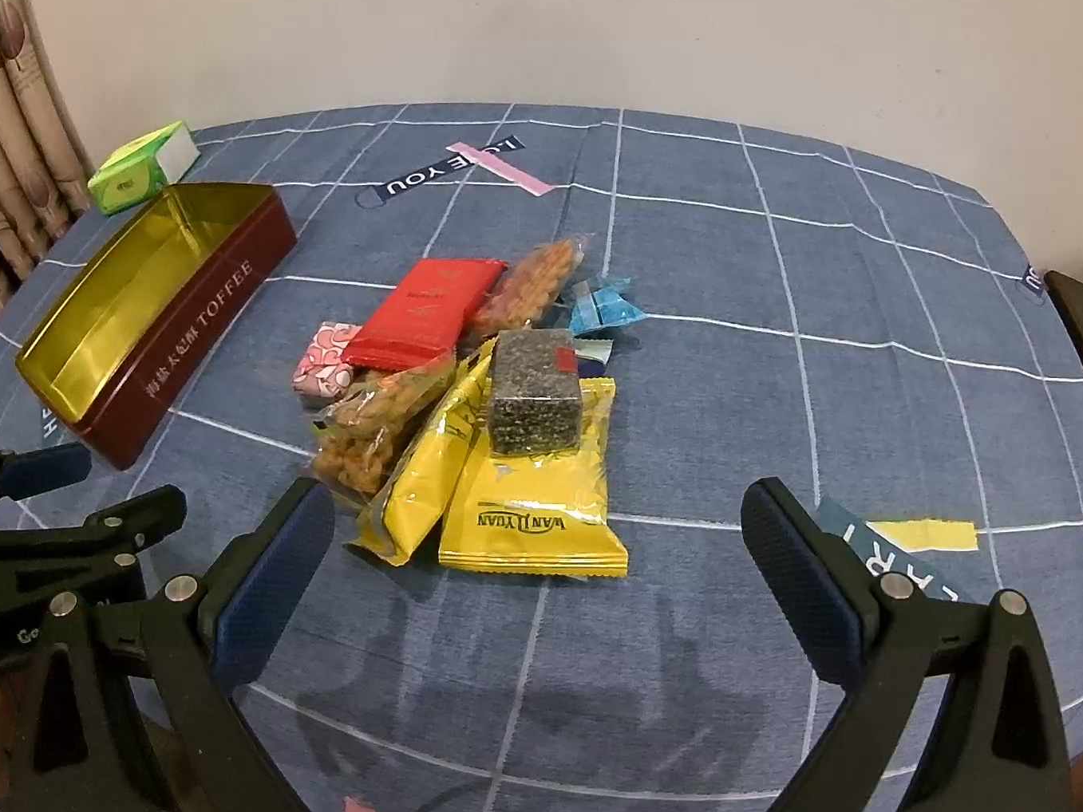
(1) Is it false that the pink strip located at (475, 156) is closer to the camera than the dark seeded block located at (532, 408)?
Solution: Yes.
(2) Would it be correct to say the red packet located at (417, 325) sits farther from the lens than the pink strip?
Solution: No.
(3) If a horizontal line sweeps down the photo from its top edge, which would it touch first, the pink strip or the dark seeded block located at (532, 408)?
Solution: The pink strip.
